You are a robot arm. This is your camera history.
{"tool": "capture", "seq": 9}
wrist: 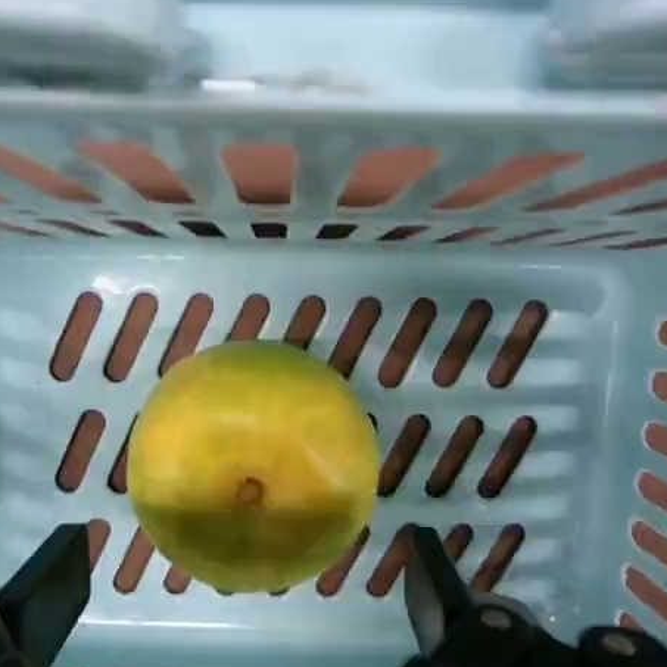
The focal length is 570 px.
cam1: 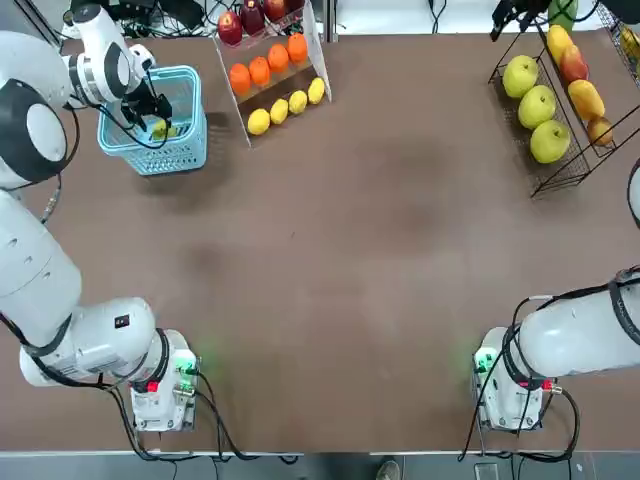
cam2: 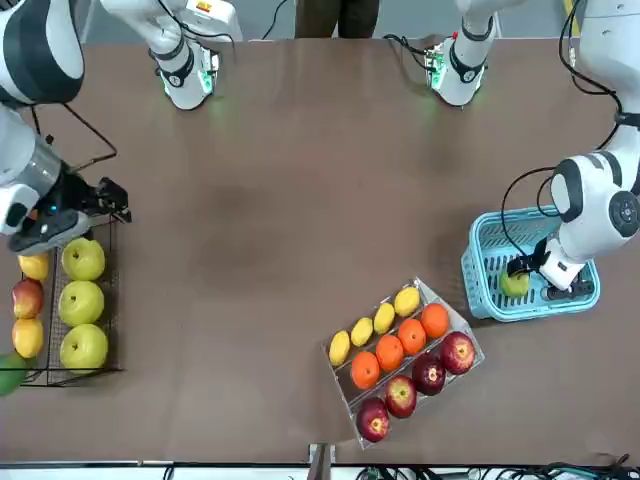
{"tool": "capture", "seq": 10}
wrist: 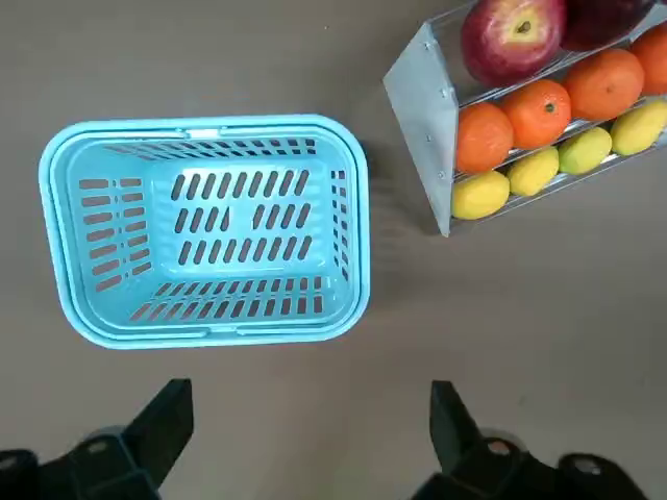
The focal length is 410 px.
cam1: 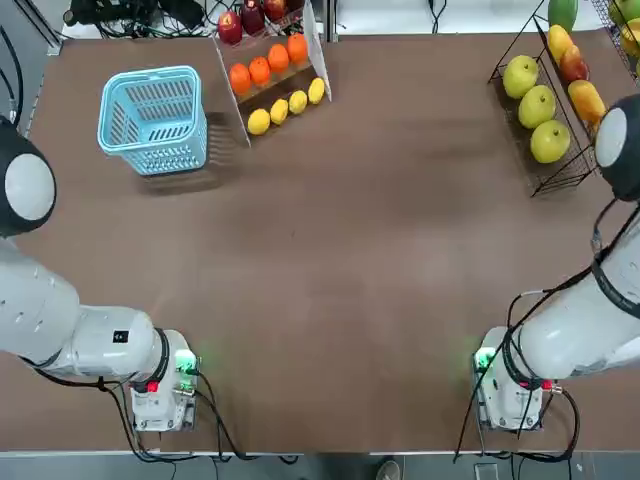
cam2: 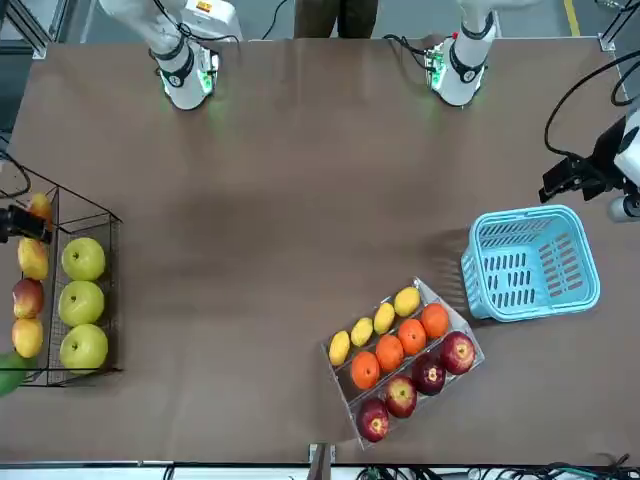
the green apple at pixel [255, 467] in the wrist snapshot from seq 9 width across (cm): 7.9
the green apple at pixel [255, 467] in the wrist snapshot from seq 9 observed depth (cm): 16.7
